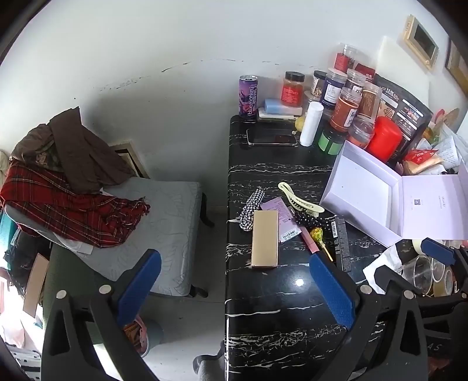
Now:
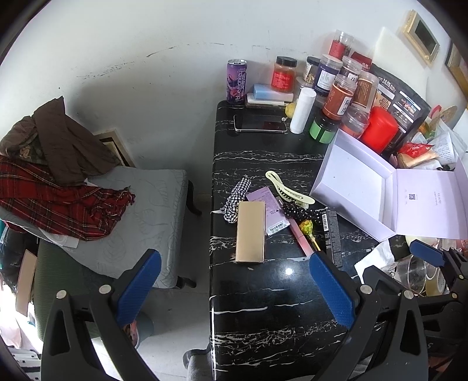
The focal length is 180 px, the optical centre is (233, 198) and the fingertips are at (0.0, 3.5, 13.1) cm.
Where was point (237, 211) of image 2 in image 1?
[252, 219]
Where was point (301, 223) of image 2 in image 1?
[312, 230]
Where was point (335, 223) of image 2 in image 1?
[343, 230]
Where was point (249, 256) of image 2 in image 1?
[264, 262]
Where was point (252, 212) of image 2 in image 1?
[267, 220]
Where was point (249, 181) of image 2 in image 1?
[263, 192]
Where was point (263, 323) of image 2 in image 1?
[276, 326]
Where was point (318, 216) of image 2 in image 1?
[327, 223]
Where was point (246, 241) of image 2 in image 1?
[261, 247]
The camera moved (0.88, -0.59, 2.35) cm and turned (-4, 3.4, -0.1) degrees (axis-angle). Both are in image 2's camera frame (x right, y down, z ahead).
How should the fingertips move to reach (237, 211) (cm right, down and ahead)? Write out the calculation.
Match in image 1: (252, 219)
Lens distortion: small
With the camera's turn undone = (252, 219) rotated by (4, -3.4, 0.1) degrees = (241, 206)
Parallax in y = 206 - 211 = -5 px, too small to triangulate
Depth by eye ≈ 31.3 cm
Right of the camera = (x - centre x) * depth / focal length = (237 - 233) * 31.3 / 180 = 0.7 cm
Down from the camera = (y - centre y) * depth / focal length = (211 - 198) * 31.3 / 180 = 2.3 cm
From the fingertips = (right, down, depth) - fingertips = (0.7, 2.3, 31.3) - (0.0, 3.5, 13.1) = (0.7, -1.2, 18.2) cm
Is that point where the fingertips would close? no
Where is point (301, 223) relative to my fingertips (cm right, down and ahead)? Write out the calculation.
Match in image 1: (312, 230)
Lens distortion: small
With the camera's turn undone = (312, 230) rotated by (4, -3.4, 0.1) degrees = (299, 217)
Parallax in y = 217 - 223 = -6 px, too small to triangulate
Depth by eye ≈ 31.8 cm
Right of the camera ≈ 12.8 cm
Down from the camera ≈ 4.7 cm
From the fingertips = (right, down, depth) - fingertips = (12.8, 4.7, 31.8) - (0.0, 3.5, 13.1) = (12.8, 1.2, 18.7) cm
Is that point where the fingertips would close? no
